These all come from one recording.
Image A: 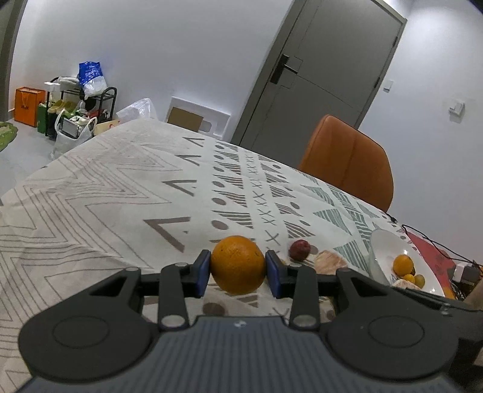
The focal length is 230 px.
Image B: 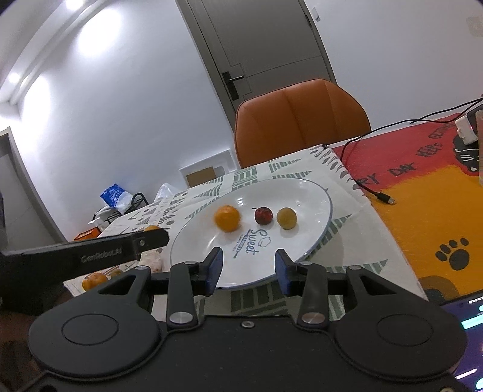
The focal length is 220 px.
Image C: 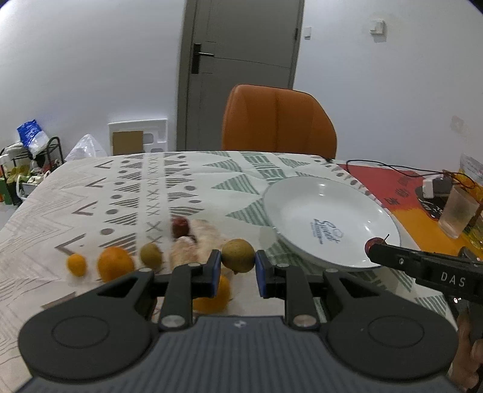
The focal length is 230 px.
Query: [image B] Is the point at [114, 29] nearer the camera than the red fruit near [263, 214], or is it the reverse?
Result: The red fruit near [263, 214].
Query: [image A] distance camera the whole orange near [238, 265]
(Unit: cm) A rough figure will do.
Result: 12 cm.
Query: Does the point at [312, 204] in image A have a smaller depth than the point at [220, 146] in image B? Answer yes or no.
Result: Yes.
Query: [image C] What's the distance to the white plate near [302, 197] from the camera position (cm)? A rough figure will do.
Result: 36 cm.
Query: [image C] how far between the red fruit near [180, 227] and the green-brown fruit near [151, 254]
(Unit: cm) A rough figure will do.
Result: 6 cm.
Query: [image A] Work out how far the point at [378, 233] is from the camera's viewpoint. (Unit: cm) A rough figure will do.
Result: 32 cm.
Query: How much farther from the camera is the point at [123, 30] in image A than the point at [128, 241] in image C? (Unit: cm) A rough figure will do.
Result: 91 cm.
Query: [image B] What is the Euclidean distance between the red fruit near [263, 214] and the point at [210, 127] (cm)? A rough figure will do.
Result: 155 cm.
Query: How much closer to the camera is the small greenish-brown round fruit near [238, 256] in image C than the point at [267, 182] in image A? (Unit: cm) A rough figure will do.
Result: 24 cm.
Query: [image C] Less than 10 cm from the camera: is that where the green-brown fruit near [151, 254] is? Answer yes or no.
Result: No.
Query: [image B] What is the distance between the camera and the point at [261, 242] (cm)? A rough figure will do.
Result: 28 cm.
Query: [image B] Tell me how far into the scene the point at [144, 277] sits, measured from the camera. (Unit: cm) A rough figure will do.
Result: 8 cm.
